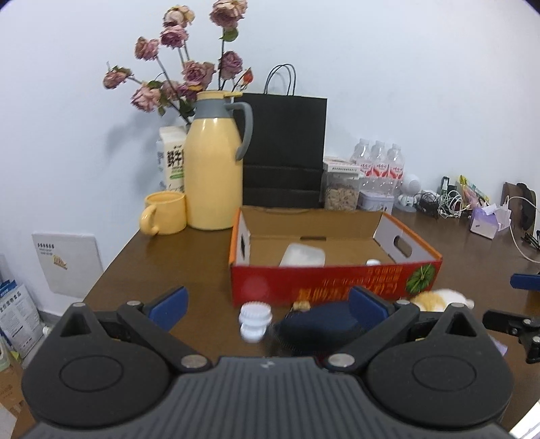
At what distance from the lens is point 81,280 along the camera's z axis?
886 millimetres

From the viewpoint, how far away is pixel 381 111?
0.73m

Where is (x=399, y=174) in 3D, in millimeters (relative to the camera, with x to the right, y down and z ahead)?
(446, -174, 765)

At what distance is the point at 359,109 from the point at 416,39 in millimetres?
412

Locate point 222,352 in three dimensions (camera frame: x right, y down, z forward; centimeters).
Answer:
(-5.3, 14.5, 26.1)

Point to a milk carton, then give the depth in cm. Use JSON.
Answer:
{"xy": [172, 159], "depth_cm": 58.3}

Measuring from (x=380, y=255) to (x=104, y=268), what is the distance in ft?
3.31

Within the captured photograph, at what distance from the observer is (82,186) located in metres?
0.75

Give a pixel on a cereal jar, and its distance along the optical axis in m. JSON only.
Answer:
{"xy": [340, 189], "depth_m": 0.698}

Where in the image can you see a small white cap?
(373, 261)

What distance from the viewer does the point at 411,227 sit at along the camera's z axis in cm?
65.2

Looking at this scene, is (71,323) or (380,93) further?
(380,93)

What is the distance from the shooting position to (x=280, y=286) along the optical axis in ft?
1.04

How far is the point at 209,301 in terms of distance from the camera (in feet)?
1.13

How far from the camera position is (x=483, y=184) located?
2.786 ft

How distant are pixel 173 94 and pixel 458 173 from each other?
109.5 cm

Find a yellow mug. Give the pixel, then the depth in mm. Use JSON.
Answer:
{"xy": [165, 212], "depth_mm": 519}

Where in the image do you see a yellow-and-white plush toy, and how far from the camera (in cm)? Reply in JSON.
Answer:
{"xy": [435, 299], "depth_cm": 25.4}

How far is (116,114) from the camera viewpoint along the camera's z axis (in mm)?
677

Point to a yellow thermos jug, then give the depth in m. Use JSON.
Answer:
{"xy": [214, 169], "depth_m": 0.522}

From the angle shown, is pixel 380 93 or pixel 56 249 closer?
pixel 380 93

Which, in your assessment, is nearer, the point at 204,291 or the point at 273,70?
the point at 204,291

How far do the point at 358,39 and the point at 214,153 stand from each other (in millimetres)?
635
